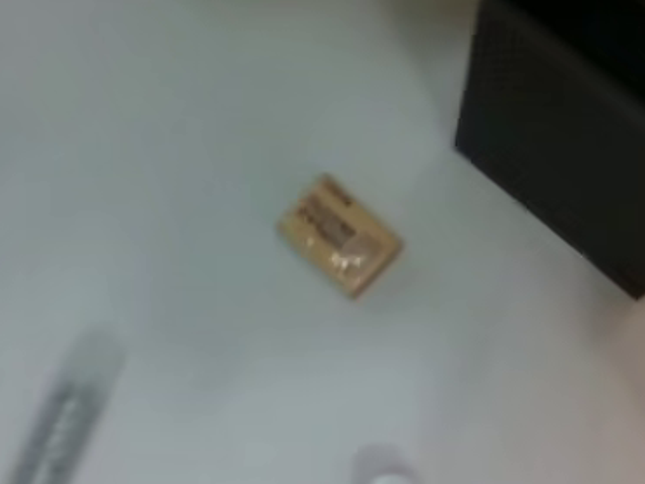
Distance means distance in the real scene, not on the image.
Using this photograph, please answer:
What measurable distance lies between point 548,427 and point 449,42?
12.2cm

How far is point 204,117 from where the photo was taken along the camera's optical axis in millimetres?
336

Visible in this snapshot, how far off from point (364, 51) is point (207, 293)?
92 mm

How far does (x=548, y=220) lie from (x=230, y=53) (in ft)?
0.374

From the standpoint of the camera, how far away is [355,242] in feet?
1.014

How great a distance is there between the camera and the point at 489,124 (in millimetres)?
288

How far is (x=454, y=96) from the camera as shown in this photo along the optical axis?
1.090 feet

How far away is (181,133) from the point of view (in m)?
0.335

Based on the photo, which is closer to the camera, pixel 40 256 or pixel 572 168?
pixel 572 168

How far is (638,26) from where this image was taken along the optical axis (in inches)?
12.87

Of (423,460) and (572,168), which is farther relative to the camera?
(423,460)

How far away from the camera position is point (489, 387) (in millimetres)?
309

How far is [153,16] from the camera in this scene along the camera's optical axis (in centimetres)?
34.6

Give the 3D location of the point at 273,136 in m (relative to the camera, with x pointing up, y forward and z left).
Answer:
(0.033, 0.332, 0.015)

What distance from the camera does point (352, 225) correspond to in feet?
1.019

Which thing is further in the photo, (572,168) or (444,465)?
(444,465)

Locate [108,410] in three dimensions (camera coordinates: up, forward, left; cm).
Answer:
(-5.0, 31.2, 6.4)

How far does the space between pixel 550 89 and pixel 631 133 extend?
0.022 m

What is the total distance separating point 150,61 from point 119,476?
0.434 ft

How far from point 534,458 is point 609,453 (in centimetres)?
2.1

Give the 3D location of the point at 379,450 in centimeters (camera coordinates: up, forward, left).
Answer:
(-6.0, 30.6, -1.6)
